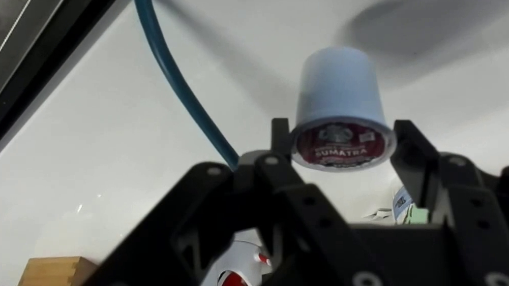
- the coffee pod estimated length (cm): 6.1
- required jaw opening for the coffee pod (cm): 3.7
- the coffee pod camera depth (cm): 16.4
